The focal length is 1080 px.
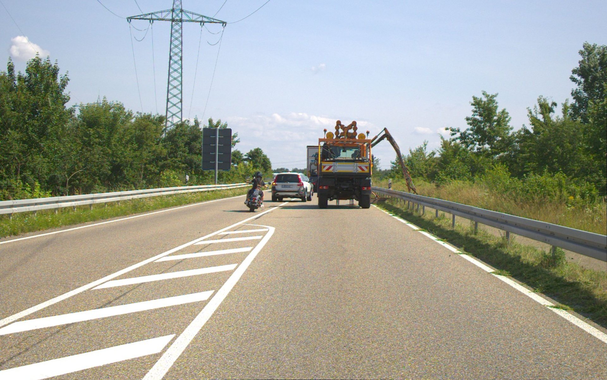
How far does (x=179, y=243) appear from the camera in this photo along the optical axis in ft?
73.0

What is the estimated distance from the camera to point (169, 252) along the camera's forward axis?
1944cm

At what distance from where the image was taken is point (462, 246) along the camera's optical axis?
21828 millimetres

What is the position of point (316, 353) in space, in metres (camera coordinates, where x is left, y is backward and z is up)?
(-0.13, -9.09, -1.39)

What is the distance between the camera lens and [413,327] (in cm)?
1060

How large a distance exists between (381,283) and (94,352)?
6.25 m

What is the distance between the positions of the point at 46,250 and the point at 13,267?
12.0 feet

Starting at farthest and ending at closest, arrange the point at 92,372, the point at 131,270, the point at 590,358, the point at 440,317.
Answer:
the point at 131,270 > the point at 440,317 > the point at 590,358 > the point at 92,372

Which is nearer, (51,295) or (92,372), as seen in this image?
(92,372)

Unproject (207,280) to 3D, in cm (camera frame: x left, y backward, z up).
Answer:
(129, -1485, -129)

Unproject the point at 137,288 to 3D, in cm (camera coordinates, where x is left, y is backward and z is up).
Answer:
(209, -1387, -130)

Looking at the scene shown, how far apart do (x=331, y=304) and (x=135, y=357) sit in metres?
3.69

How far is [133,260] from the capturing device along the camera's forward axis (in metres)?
18.0

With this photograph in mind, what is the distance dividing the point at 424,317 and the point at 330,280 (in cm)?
377

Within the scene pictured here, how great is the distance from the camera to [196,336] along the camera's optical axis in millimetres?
9944

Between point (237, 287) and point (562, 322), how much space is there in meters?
4.58

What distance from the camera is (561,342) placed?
9.83 meters

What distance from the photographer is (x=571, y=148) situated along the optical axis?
5212cm

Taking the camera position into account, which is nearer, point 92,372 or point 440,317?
point 92,372

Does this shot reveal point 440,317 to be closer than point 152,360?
No

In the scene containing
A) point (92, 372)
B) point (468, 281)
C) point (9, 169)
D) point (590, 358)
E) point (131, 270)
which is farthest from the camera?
point (9, 169)

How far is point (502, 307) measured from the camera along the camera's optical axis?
39.5 feet

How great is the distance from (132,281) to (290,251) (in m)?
5.67
